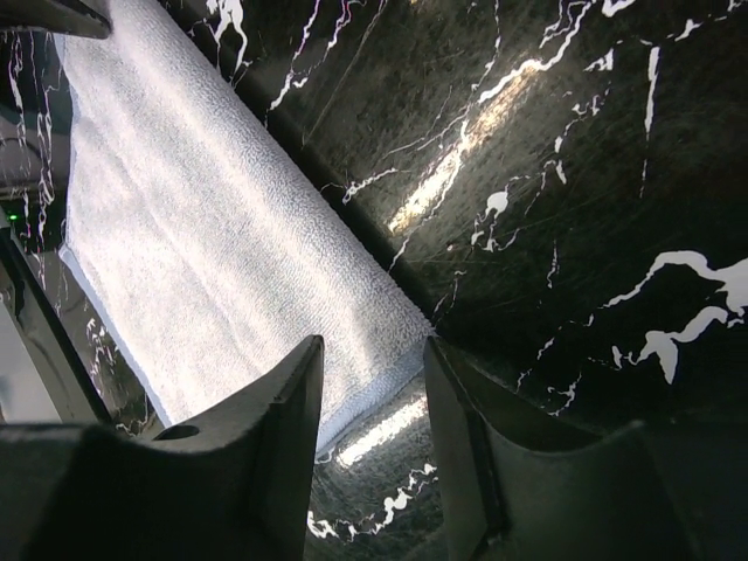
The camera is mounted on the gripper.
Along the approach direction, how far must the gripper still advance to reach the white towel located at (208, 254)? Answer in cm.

About 7.1cm.

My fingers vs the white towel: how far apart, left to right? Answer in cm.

That's 7.9cm to the left.

